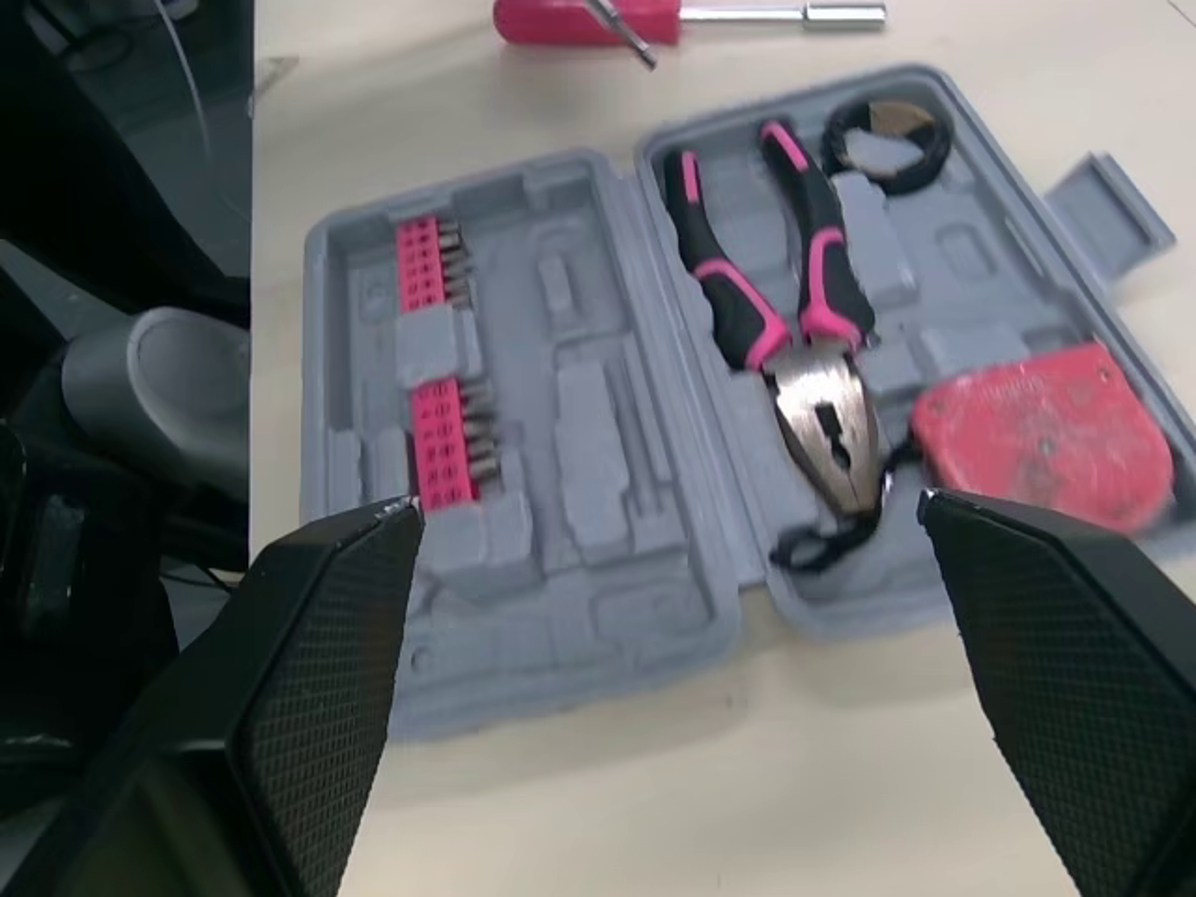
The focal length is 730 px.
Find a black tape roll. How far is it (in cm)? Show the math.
Pixel: (886, 116)
Opposite edges: (827, 122), (944, 163)
Size in pixels = √((944 - 827)² + (163 - 122)²) = 124 px
True size ≈ 4.4 cm
Depth = focal length × true size / size in pixels = 730 × 4.4 / 124 = 25.9 cm
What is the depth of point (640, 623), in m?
0.202
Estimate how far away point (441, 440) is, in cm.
22.7
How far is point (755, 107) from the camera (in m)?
0.270
